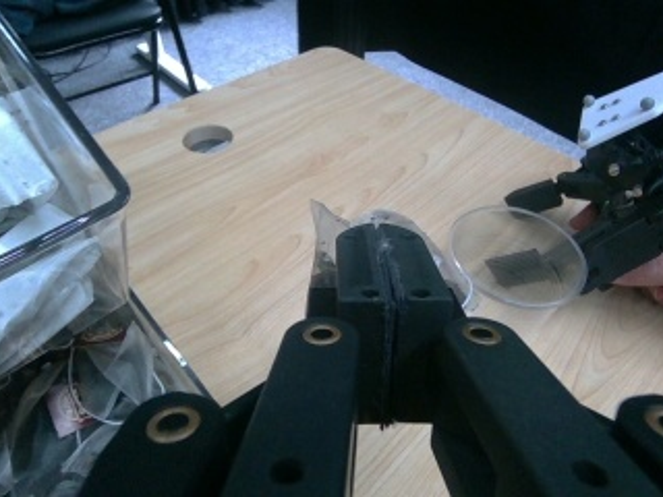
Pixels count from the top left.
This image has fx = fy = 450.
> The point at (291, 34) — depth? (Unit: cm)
203.2 centimetres.
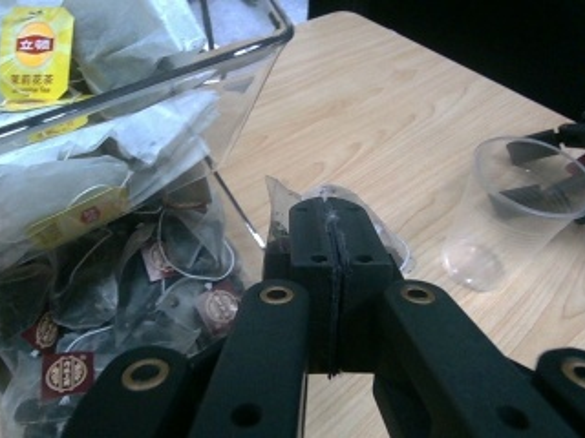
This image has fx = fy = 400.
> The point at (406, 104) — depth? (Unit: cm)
44.6 centimetres.
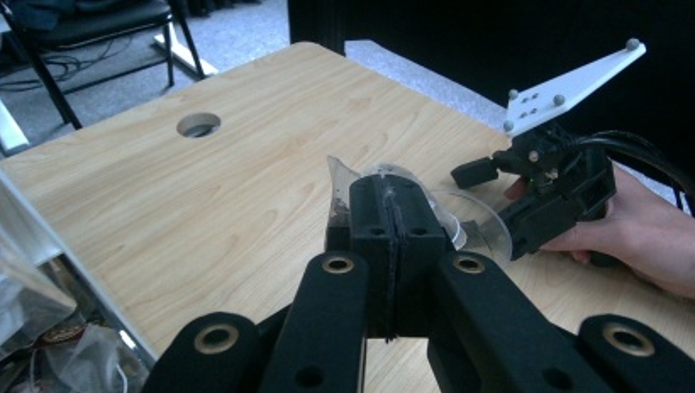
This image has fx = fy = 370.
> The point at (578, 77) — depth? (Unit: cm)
24.1 centimetres.
